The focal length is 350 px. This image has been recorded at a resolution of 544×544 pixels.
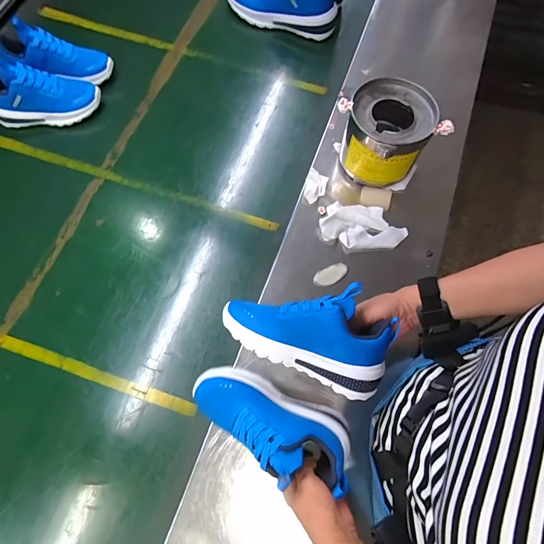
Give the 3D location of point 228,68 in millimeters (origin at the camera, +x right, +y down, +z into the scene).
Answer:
(-94, -441, 790)

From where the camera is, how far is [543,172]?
147.8 centimetres

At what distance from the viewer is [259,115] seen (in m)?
0.739

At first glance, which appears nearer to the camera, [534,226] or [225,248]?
[225,248]

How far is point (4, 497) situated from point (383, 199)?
0.741m

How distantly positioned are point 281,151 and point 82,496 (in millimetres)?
665

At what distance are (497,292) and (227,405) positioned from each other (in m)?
0.331

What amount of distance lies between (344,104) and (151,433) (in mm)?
590

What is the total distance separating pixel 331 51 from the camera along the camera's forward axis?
2.670ft

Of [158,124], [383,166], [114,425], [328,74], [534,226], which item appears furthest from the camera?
[534,226]

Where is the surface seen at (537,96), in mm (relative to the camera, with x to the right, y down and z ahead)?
(1159, -761, 1539)

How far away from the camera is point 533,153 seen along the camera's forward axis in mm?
1502

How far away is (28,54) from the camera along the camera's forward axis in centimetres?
67.6

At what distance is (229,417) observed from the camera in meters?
0.404

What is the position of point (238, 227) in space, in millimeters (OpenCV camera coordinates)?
(-61, -80, 647)

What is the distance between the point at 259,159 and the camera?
693mm

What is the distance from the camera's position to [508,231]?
4.541 ft

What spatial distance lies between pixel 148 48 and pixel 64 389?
71.6 centimetres

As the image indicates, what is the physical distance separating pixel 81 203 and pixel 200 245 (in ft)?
0.776

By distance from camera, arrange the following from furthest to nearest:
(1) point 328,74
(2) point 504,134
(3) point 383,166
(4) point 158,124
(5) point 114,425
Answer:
1. (2) point 504,134
2. (1) point 328,74
3. (4) point 158,124
4. (3) point 383,166
5. (5) point 114,425

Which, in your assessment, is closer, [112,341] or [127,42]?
[112,341]

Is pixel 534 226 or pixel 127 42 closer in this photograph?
pixel 127 42

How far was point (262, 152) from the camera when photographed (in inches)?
27.54
